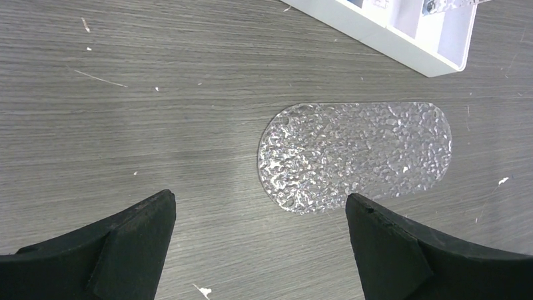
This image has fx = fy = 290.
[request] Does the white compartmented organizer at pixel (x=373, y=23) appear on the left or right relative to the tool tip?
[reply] The answer is right.
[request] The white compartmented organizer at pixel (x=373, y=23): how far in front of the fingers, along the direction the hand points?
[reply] The white compartmented organizer at pixel (x=373, y=23) is 207 mm ahead.
